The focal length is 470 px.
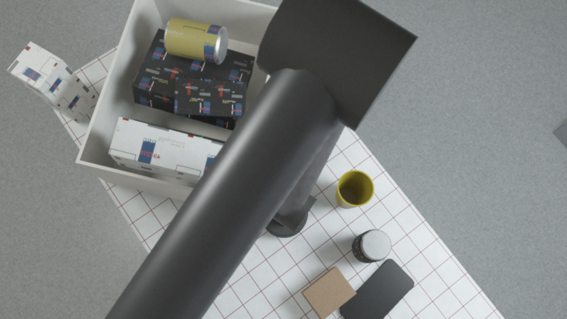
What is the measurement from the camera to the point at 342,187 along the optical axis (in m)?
1.023

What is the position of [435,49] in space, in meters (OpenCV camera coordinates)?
(0.655, -0.475, 2.045)

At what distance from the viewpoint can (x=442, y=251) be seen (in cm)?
100.6

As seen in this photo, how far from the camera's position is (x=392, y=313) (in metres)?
0.970

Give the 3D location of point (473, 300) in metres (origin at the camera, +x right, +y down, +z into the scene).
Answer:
(0.394, 0.293, 0.983)

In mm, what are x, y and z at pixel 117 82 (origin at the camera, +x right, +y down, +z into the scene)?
(-329, -152, 937)

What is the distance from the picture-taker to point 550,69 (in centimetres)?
204.2

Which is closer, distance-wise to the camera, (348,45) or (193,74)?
(348,45)

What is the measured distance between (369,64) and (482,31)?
6.666ft

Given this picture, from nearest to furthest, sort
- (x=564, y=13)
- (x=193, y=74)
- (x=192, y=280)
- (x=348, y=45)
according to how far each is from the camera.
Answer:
(x=348, y=45) → (x=192, y=280) → (x=193, y=74) → (x=564, y=13)

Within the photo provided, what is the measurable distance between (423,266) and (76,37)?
5.605 feet

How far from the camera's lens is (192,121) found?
105.5cm

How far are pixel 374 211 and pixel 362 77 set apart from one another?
0.766m

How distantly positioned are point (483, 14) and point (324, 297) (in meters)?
1.687

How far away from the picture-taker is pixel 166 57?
962mm

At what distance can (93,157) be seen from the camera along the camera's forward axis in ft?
2.993

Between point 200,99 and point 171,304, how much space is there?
60.4 cm

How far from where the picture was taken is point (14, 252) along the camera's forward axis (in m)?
1.766

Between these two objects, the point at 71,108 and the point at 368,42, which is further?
the point at 71,108

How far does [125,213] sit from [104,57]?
0.368 meters

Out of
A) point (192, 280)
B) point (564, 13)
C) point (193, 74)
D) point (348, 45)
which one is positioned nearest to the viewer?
point (348, 45)

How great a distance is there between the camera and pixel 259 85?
3.552ft
